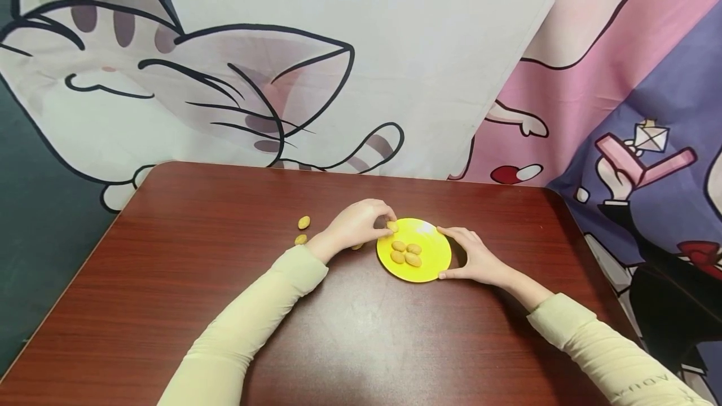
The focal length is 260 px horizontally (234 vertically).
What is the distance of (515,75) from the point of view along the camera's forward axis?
444 mm

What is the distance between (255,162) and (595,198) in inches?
28.54

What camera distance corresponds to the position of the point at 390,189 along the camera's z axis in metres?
0.66

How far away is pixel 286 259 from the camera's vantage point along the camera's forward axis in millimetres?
388

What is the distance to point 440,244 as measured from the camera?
53.2 cm

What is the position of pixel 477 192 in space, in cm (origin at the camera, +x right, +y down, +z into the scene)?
(29.3, -3.0, 67.1)

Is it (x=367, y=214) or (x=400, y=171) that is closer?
(x=367, y=214)

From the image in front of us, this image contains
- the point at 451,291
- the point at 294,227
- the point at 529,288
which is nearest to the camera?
the point at 529,288

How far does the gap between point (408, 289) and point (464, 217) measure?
237 mm

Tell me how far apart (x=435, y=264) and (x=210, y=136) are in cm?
54.8

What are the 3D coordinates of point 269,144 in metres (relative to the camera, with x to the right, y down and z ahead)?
(-0.205, -0.144, 0.579)

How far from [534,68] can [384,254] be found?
437 millimetres

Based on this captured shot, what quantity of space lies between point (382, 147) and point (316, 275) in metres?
0.33

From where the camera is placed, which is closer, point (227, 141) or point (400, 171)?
point (227, 141)

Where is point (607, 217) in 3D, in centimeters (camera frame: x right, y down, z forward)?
(47.0, 3.1, 50.5)

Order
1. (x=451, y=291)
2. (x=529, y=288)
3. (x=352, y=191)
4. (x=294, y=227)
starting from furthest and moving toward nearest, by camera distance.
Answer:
1. (x=352, y=191)
2. (x=294, y=227)
3. (x=451, y=291)
4. (x=529, y=288)

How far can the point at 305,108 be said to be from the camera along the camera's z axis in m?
0.49

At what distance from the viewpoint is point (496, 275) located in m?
0.45

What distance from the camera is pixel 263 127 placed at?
0.54 meters

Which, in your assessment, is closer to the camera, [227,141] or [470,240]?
[470,240]

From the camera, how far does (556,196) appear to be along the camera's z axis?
0.67 m

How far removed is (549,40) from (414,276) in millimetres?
472

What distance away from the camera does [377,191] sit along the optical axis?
2.126ft
